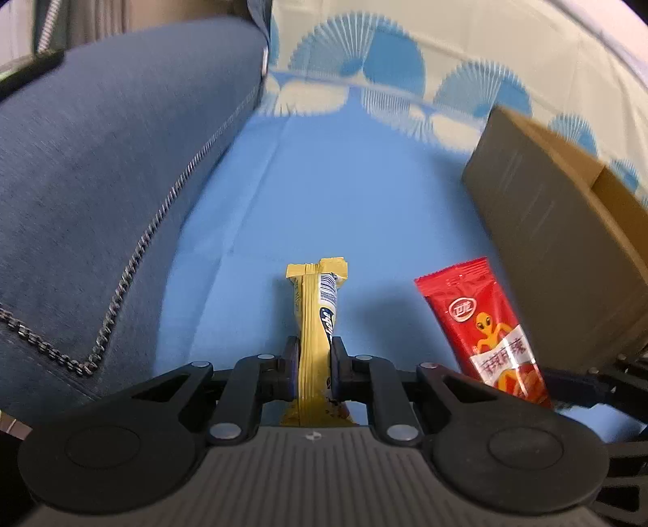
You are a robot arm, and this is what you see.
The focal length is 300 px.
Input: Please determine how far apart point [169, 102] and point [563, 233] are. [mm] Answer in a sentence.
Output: Point [169, 102] and point [563, 233] are 338 mm apart.
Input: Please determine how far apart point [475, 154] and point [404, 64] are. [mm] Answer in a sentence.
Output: Point [475, 154] and point [404, 64] are 290 mm apart.
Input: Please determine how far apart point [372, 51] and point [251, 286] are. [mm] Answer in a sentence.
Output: Point [372, 51] and point [251, 286] are 536 mm apart.
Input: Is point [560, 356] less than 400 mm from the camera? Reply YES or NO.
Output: YES
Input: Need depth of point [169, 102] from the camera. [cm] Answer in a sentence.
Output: The camera sees point [169, 102] at a depth of 18.7 cm.
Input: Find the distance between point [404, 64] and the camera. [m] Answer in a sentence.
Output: The camera sees point [404, 64] at a depth of 0.486 m.
